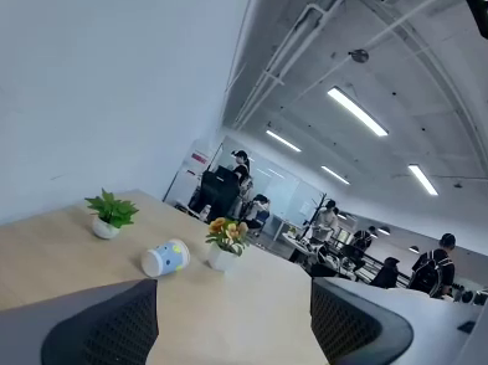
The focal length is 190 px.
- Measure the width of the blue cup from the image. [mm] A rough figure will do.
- Close to 60 mm.
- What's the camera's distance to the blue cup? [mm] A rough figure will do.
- Roughly 341 mm from the viewpoint.
